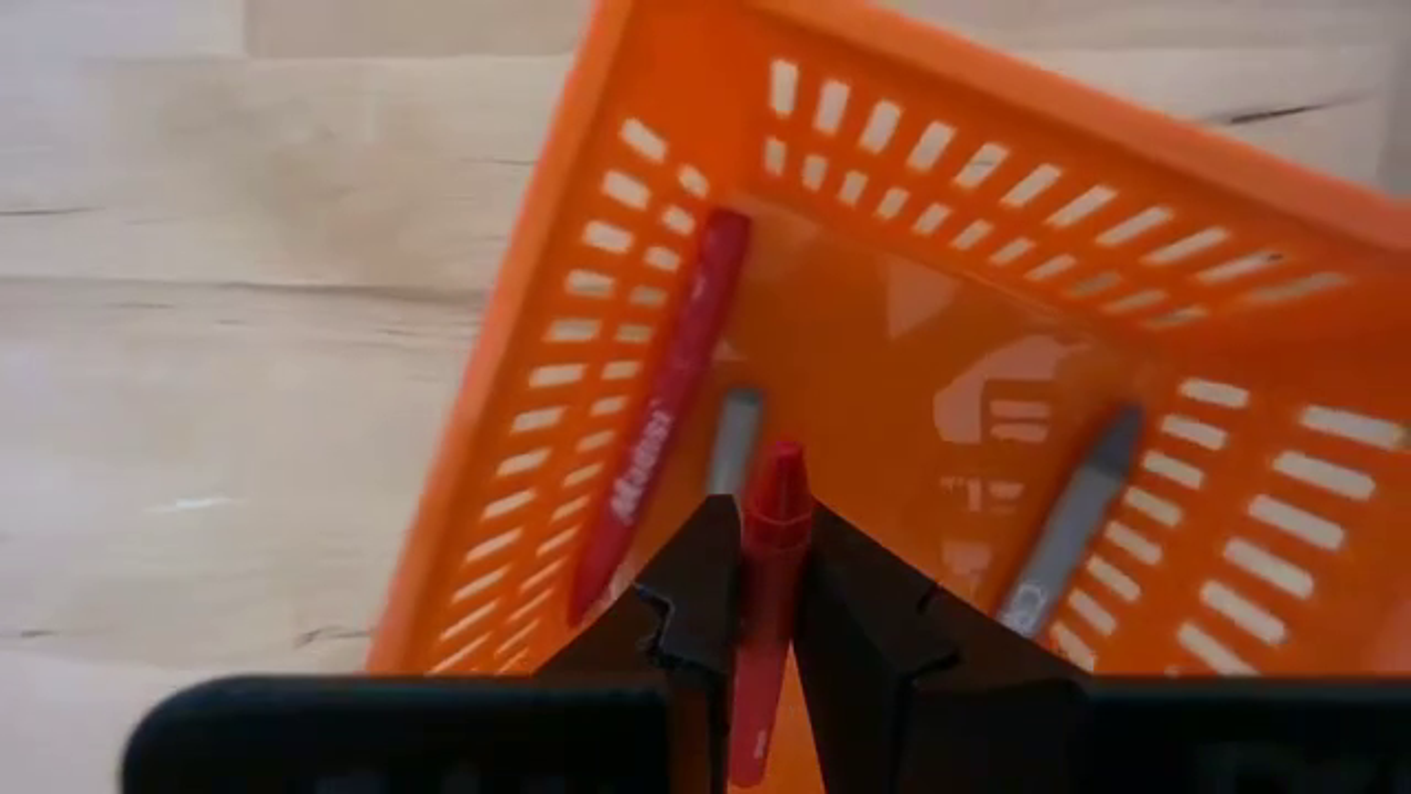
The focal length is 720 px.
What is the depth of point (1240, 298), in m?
0.099
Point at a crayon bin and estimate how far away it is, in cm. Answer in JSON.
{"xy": [1037, 256], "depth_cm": 11.3}
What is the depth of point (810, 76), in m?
0.086
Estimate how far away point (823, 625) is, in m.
0.084
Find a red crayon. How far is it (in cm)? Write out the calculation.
Pixel: (697, 323)
Edges: (588, 609), (737, 213)
Apparent span = √((737 − 588)² + (609 − 213)²) = 423 px
True span ≈ 8.3 cm
Depth = focal length × true span / apparent span = 720 × 8.3 / 423 = 14.1 cm
